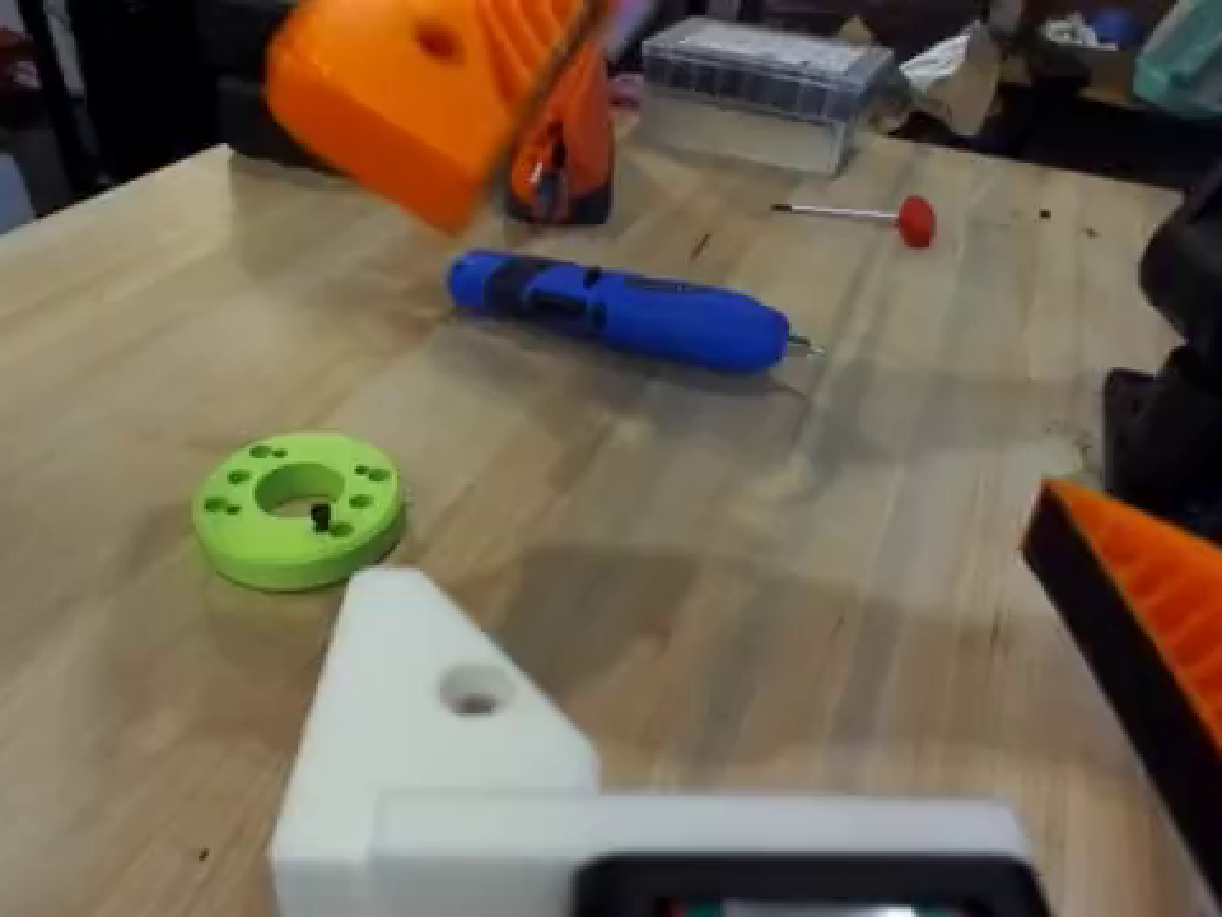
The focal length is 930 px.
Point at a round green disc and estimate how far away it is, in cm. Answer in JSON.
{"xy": [301, 500], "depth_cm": 42.4}
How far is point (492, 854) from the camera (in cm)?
11.3
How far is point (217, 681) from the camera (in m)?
0.346
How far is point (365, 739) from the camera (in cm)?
12.4
